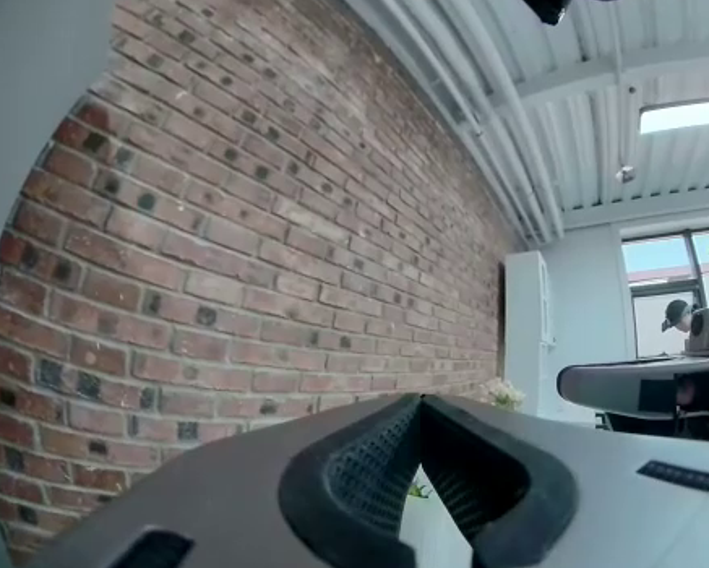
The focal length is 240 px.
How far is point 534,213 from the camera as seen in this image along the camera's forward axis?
6.153 ft

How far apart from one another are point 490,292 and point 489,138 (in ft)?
3.63

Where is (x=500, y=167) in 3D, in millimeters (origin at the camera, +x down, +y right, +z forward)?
(-877, 1049, 1478)

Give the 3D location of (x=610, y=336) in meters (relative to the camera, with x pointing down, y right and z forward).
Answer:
(0.582, 2.487, 1.566)

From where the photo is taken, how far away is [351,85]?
0.77 metres

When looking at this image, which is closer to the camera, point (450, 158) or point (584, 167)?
point (450, 158)

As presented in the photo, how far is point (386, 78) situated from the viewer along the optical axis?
0.91 meters

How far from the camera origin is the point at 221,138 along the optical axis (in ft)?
1.66

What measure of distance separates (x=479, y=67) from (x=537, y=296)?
1627 mm

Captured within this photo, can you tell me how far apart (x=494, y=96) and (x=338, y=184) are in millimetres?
1494

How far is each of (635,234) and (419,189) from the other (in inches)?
113.32

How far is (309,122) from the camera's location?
65.8 centimetres

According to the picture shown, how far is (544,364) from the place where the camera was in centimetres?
130.7

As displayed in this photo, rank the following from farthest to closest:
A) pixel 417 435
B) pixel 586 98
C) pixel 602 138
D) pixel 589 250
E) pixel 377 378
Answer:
pixel 589 250 > pixel 602 138 > pixel 586 98 > pixel 377 378 > pixel 417 435

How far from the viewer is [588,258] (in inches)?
74.43

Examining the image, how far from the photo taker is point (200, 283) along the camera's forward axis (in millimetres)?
483

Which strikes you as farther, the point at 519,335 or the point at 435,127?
the point at 519,335

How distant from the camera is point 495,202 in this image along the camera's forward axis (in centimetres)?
177.6

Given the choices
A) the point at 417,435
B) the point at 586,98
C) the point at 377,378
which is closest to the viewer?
the point at 417,435

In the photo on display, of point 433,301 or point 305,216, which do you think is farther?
point 433,301

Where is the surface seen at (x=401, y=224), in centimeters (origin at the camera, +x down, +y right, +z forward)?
(-23.0, 17.6, 91.2)

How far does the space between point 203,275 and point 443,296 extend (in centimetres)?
93.5

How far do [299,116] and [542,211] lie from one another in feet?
8.00
